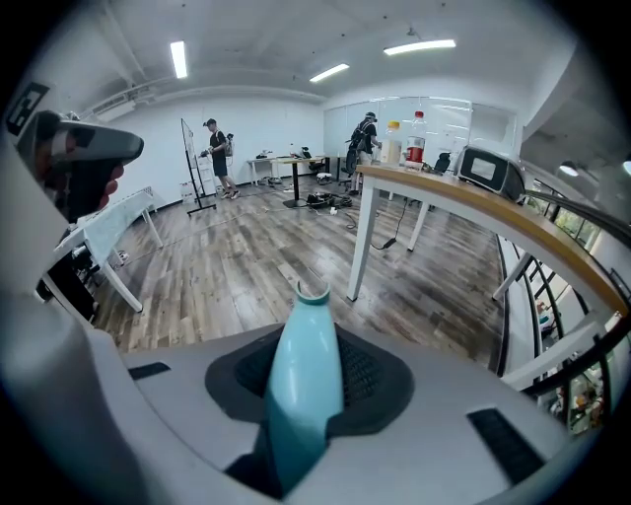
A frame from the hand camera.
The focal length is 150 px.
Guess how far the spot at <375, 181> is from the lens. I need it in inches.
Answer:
19.2
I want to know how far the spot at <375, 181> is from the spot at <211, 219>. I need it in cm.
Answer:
255.3
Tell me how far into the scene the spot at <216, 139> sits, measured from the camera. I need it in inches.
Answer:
88.1
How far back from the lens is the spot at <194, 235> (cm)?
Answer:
170.8
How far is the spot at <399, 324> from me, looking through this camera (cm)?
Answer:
75.6
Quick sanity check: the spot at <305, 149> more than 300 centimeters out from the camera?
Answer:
yes
